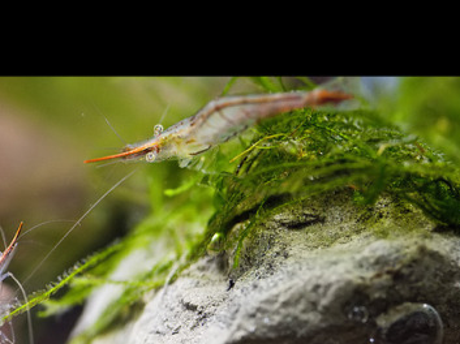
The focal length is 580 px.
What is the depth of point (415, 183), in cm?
6.9
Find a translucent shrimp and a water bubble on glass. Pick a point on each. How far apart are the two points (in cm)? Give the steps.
Translucent shrimp: at (220, 124), depth ≈ 6.8 cm
Water bubble on glass: at (407, 334), depth ≈ 6.0 cm
Difference across the image ≈ 3.0 cm
Depth difference = 6.8 - 6.0 = 0.8 cm
Total distance = √(difference across the image² + depth difference²) = √(3.0² + 0.8²) = 3.1 cm
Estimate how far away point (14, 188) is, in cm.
9.0
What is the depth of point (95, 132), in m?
0.078
